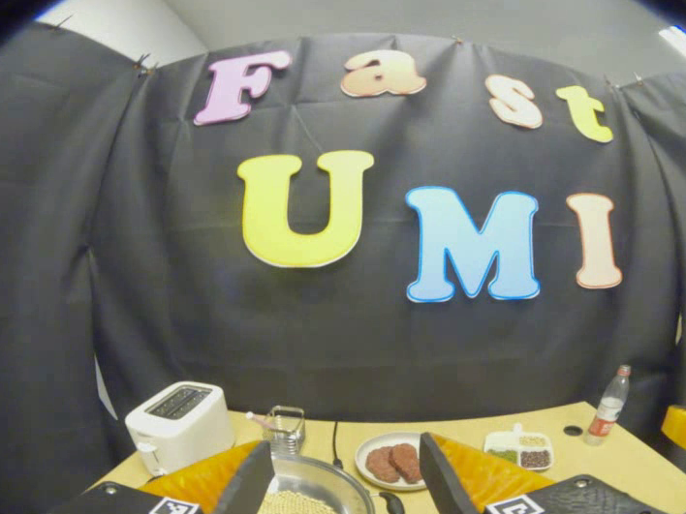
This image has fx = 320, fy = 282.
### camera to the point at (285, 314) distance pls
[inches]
25.1 in.

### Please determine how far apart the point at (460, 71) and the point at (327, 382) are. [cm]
95.3 cm.

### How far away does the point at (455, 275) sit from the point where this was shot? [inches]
25.1 in.

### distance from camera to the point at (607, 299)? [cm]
60.8 cm.

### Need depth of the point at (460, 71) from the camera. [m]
0.640 m.

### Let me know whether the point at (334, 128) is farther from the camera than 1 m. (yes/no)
No.

